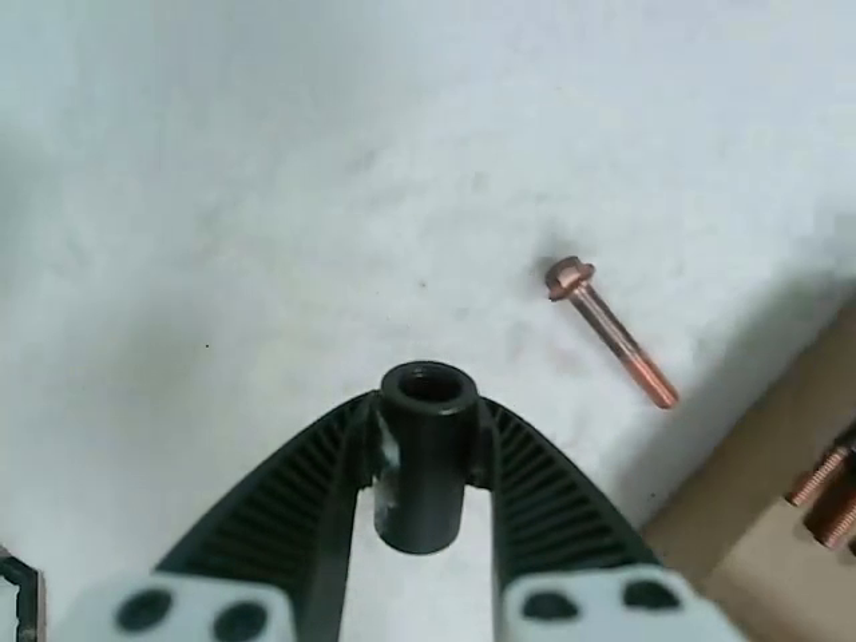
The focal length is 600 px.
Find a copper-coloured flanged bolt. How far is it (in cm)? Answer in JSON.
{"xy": [609, 333], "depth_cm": 23.2}
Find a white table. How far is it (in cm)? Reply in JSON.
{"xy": [202, 161], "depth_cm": 22.9}
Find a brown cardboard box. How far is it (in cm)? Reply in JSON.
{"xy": [749, 488], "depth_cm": 21.4}
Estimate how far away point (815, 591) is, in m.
0.259
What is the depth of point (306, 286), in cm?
23.7
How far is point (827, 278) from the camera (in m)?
0.236
